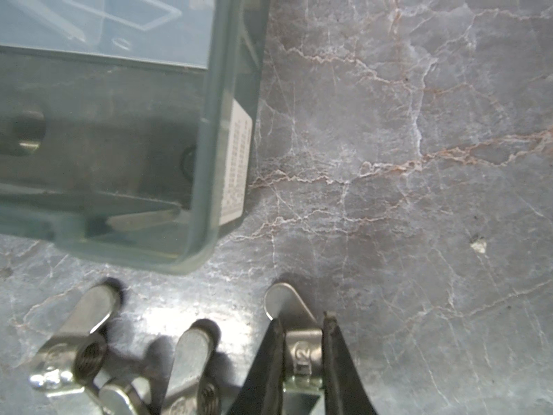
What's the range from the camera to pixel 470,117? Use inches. 3.5 inches.
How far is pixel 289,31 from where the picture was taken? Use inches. 3.9 inches.
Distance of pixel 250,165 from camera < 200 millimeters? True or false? True.
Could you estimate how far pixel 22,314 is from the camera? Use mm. 125 millimeters.
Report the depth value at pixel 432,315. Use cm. 9.5 centimeters.
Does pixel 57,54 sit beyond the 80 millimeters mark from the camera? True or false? True.
